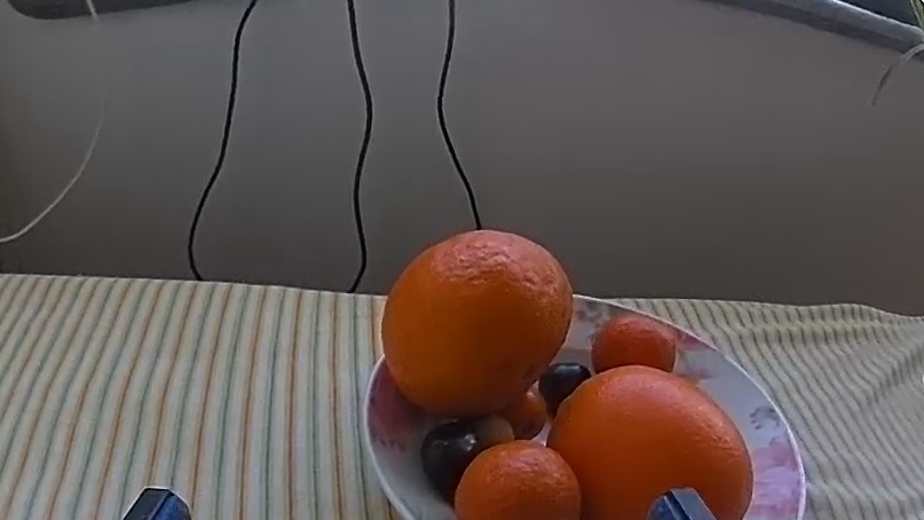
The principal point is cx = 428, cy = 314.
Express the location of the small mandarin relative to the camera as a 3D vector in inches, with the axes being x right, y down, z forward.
[1.1, 2.2, 8.0]

